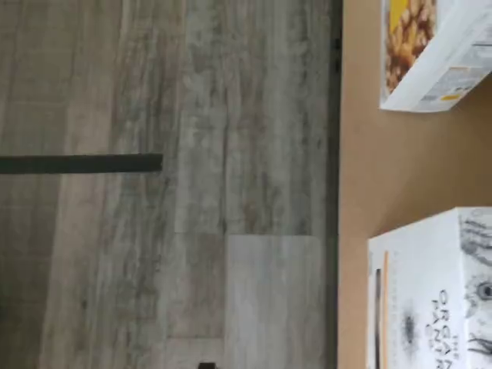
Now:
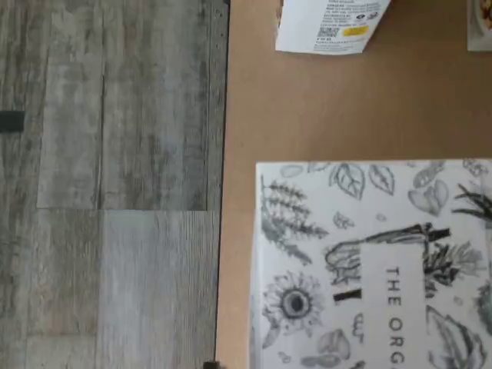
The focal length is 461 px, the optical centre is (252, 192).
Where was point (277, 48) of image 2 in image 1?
[380, 107]
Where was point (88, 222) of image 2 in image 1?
[215, 244]
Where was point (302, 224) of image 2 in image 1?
[488, 243]
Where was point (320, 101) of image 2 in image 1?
[417, 149]
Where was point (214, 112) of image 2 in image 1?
[315, 155]
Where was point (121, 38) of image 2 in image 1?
[238, 96]
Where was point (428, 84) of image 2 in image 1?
out of view
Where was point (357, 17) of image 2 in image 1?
[456, 89]
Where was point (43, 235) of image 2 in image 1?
[179, 255]
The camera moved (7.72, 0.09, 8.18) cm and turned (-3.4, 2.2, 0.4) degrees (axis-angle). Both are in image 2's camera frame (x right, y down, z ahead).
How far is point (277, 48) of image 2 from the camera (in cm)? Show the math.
Same point in image 1: (380, 107)
Lens distortion: small
With the camera's turn undone = (380, 107) rotated by (3.4, -2.2, -0.4) degrees = (362, 79)
Parallax in x = 362 − 277 = 85 px
Pixels from centre = 362 − 252 = 110 px
Depth = (focal length × move right − pixels from centre × move ahead) / parallax = (461 × 7.72 − 110 × 8.18) / 85 = (3558.92 − 899.8) / 85 = 2659.12 / 85 = 31.3 cm
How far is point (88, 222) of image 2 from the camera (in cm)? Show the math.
Same point in image 1: (215, 244)
Lens distortion: small
With the camera's turn undone = (215, 244) rotated by (3.4, -2.2, -0.4) degrees = (198, 217)
Parallax in x = 198 − 88 = 110 px
Pixels from centre = 198 − 252 = -54 px
Depth = (focal length × move right − pixels from centre × move ahead) / parallax = (461 × 7.72 − (-54) × 8.18) / 110 = (3558.92 − (-441.72)) / 110 = 4000.64 / 110 = 36.4 cm
